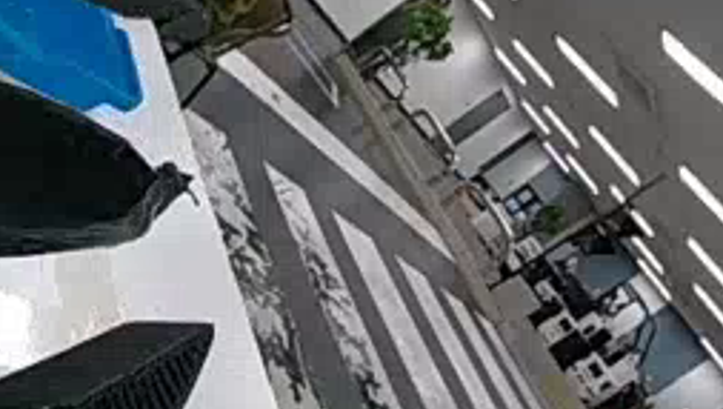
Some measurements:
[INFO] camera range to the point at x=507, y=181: 7.7 m
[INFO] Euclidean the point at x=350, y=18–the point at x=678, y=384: 7.1 m
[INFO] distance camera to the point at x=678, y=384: 9.0 m
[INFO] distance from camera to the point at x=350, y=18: 7.1 m
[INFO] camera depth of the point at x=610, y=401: 8.7 m
